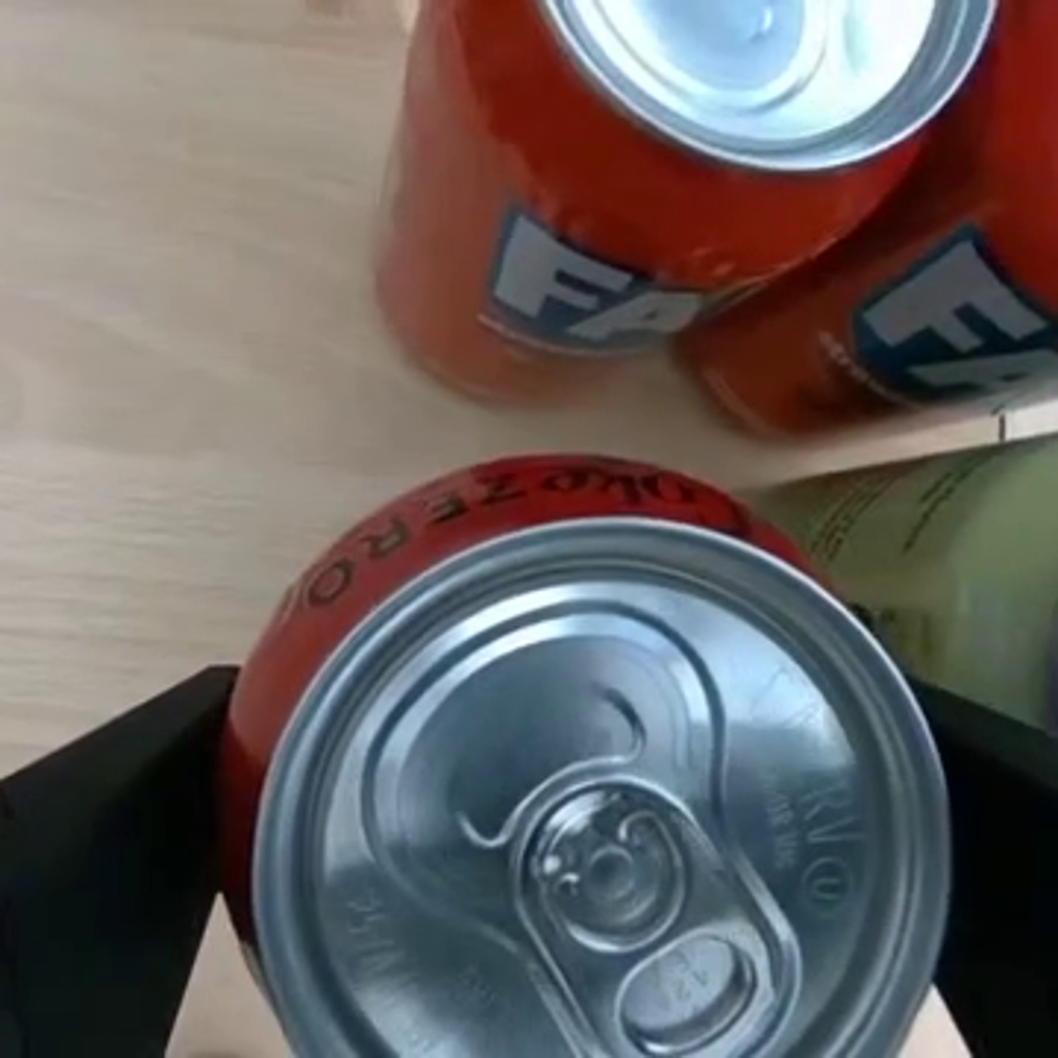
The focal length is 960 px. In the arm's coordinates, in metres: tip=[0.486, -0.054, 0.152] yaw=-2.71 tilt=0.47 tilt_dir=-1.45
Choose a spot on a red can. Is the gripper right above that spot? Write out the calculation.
Red can: at (589, 794)
Going straight down, the gripper lands at: (556, 696)
Gap right in the image ≈ -0.006 m, after correcting for the viewing angle (in raw pixels, the point is right of the landing spot)
Gap up in the image ≈ -0.006 m
Image right, in the arm's axes = (cos(yaw), sin(yaw)) = (cos(-2.71), sin(-2.71)) = (-0.908, -0.418)
Image up, in the arm's axes = (-sin(yaw), cos(yaw)) = (0.418, -0.908)
Move = gap right * image right + gap up * image up = -0.006 * (-0.908, -0.418) + (-0.006) * (0.418, -0.908) = (0.003, 0.008) m
Goal = tip + move = (0.486, -0.054) + (0.003, 0.008) = (0.489, -0.046) m
Length of the move = sqrt(0.003^2 + 0.008^2) = 0.009 m
Lined up (within 0.02 m)? 0.009 < 0.02, so yes
